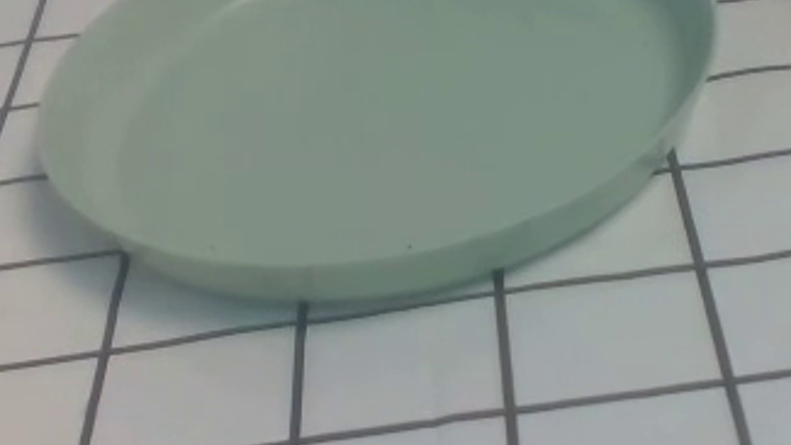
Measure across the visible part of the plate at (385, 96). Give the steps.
Physical size ≈ 18.6 cm
Edges: (40, 150), (711, 47)
Size in pixels = √((711 − 40)² + (150 − 47)²) = 679 px
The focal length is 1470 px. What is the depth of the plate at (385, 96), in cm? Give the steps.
Depth = focal length × physical size / size in pixels = 1470 × 18.6 / 679 = 40.3 cm
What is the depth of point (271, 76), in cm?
44.5
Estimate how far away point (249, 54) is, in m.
0.455
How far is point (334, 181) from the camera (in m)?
0.403
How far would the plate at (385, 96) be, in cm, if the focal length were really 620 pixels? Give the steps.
Depth = focal length × physical size / size in pixels = 620 × 18.6 / 679 = 17.0 cm
